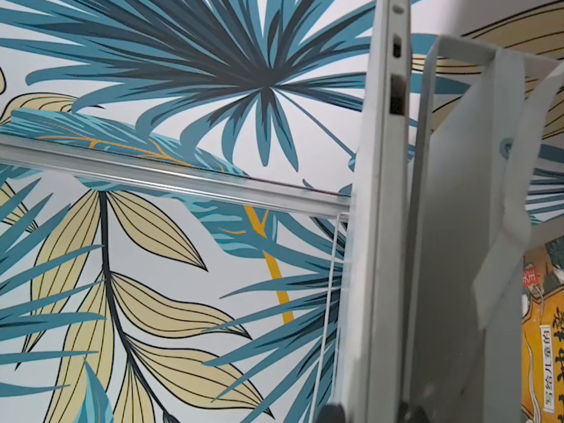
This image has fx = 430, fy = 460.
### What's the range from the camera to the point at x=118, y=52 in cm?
40.2 centimetres, roughly.

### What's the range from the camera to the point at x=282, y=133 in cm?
48.8 centimetres, roughly.

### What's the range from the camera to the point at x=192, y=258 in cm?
68.1 centimetres, roughly.

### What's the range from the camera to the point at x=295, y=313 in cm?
66.3 centimetres, roughly.

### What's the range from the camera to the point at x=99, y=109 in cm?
53.8 centimetres, roughly.

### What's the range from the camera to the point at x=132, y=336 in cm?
66.0 centimetres, roughly.

